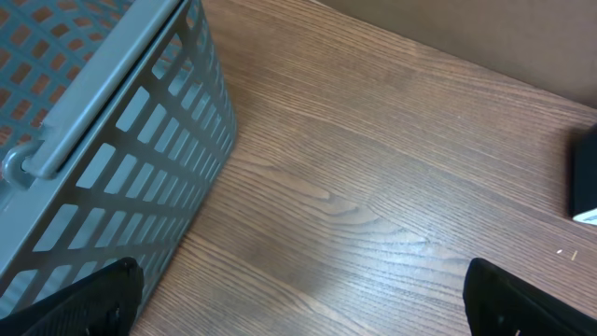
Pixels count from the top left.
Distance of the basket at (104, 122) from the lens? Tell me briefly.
Around 13.3 cm.
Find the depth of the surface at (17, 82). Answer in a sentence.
The depth is 32.9 cm.
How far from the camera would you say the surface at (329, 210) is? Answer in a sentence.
The camera is 38.2 cm from the surface at (329, 210).
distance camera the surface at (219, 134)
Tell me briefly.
32.3 cm.
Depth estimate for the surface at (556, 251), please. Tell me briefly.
Maybe 35.8 cm.
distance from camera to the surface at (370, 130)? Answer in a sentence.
I'd estimate 40.7 cm.
